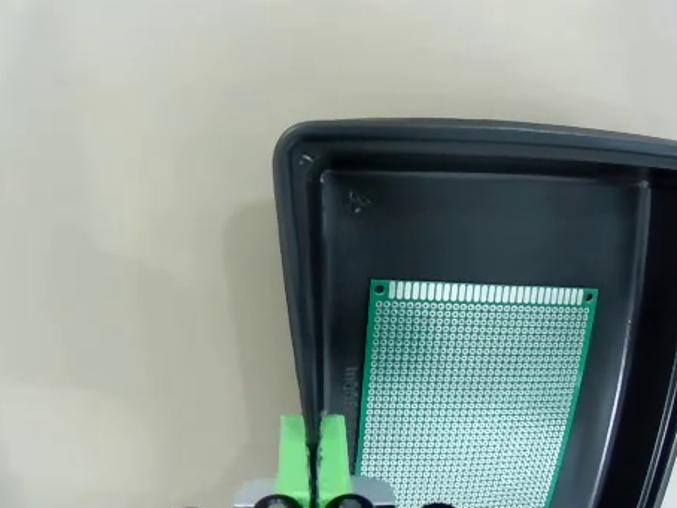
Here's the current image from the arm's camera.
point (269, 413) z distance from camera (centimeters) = 17.4
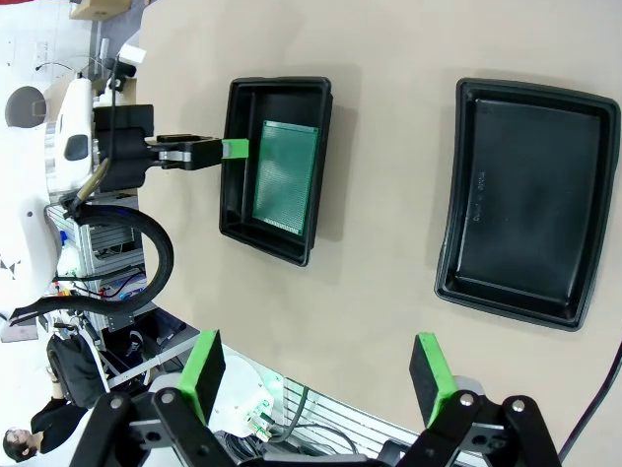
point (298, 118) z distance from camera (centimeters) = 37.5
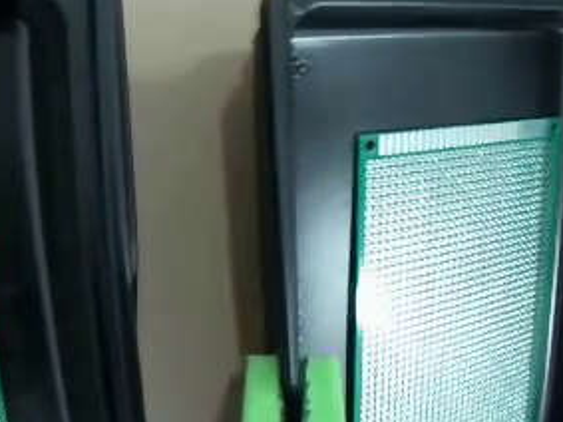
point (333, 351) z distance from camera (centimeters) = 18.2
